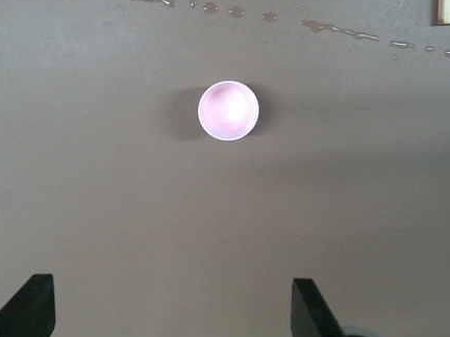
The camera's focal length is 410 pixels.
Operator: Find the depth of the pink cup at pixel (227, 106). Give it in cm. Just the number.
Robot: 59.0
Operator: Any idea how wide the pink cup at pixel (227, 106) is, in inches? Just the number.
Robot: 3.3
